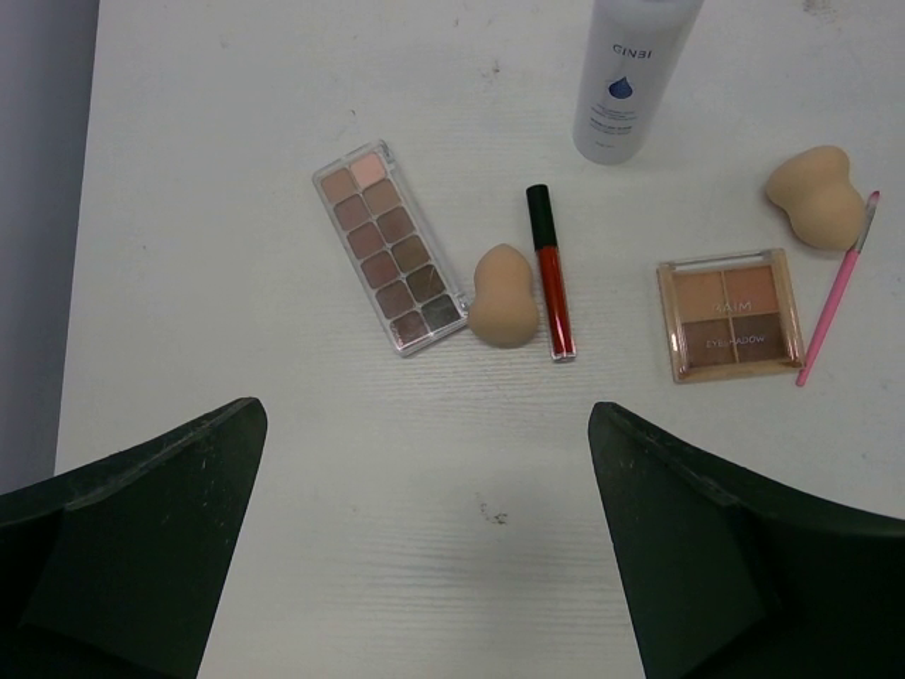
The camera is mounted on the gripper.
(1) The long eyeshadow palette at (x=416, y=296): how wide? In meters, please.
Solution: The breadth of the long eyeshadow palette at (x=416, y=296) is about 0.051 metres.
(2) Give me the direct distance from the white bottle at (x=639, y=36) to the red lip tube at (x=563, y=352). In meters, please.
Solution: The 3D distance between the white bottle at (x=639, y=36) and the red lip tube at (x=563, y=352) comes to 0.156 metres.
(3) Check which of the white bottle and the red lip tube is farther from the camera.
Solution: Ranking the white bottle and the red lip tube by depth, the farther comes out as the red lip tube.
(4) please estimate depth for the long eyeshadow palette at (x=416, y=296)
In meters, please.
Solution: The camera is separated from the long eyeshadow palette at (x=416, y=296) by 0.328 metres.
